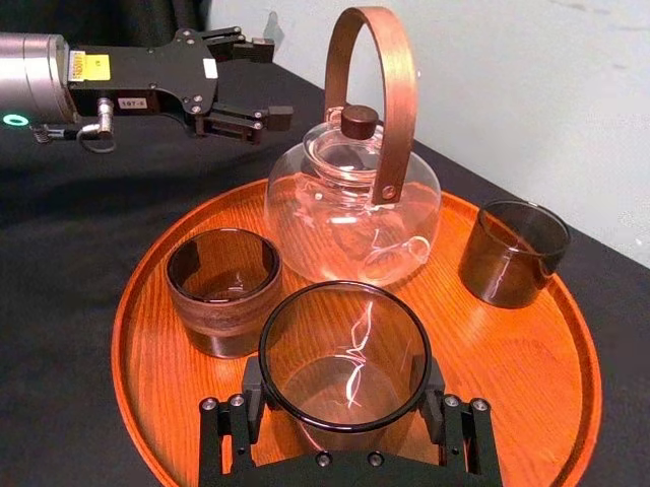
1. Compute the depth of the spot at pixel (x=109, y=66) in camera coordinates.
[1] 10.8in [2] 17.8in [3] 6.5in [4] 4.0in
[1] 10.8in
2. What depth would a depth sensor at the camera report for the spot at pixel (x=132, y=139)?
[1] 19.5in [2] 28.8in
[1] 19.5in
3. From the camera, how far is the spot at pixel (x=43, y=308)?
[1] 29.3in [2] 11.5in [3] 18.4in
[2] 11.5in
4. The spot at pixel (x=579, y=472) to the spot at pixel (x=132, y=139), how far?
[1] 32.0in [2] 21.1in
[2] 21.1in
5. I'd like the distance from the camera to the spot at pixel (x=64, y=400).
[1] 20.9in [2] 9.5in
[2] 9.5in
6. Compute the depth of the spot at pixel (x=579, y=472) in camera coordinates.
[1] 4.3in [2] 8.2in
[2] 8.2in
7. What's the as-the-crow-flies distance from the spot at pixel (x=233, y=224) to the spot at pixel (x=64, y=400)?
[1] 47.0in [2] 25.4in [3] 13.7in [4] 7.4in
[4] 7.4in
